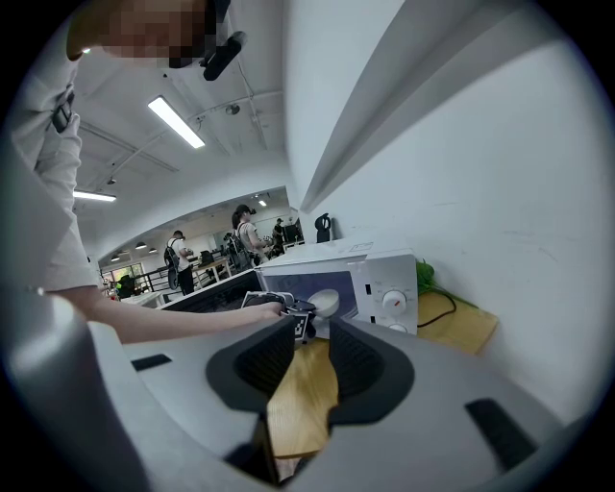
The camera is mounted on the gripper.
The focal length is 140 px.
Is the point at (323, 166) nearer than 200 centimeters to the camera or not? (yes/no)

yes

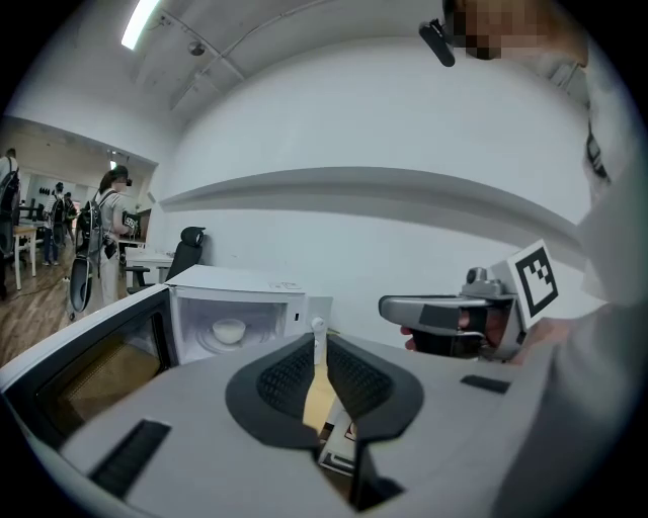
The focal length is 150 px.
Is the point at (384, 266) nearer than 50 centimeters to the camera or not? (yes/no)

no

